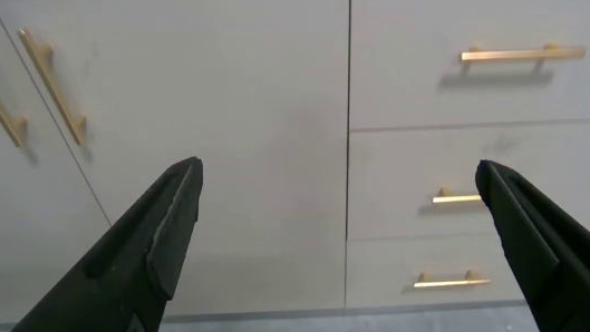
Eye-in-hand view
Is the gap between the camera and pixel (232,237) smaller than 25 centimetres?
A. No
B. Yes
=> A
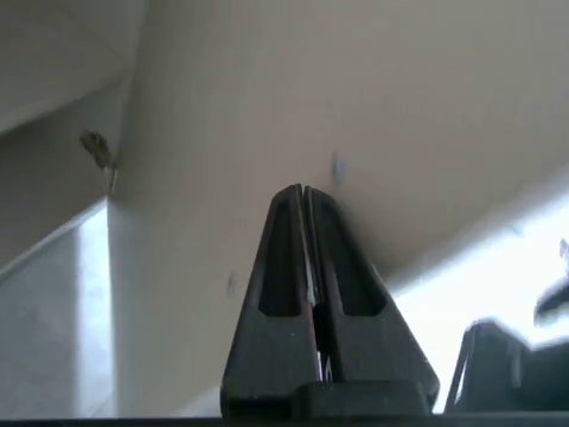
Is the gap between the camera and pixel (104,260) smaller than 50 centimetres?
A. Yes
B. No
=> B
